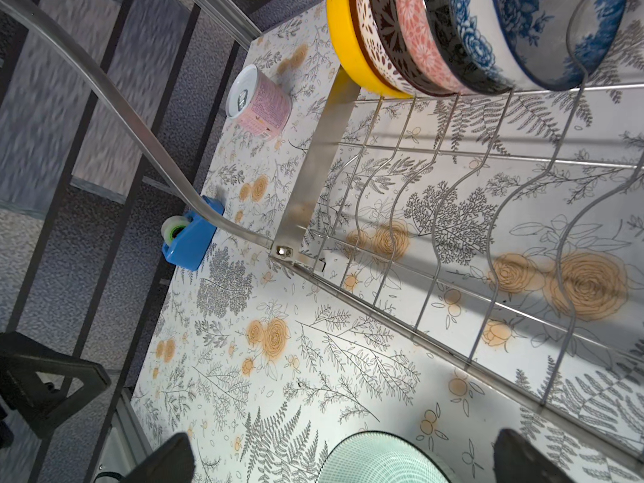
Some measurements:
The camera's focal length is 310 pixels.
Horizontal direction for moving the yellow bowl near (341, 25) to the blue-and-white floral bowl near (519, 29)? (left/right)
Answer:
right
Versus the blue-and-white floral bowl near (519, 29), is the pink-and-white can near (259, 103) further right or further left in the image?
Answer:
left
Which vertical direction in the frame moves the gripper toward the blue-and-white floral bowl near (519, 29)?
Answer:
up
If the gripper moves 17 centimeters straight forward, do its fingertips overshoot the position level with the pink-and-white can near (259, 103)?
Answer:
no
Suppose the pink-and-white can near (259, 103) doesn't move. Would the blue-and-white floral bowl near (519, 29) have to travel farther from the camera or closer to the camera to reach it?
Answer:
farther
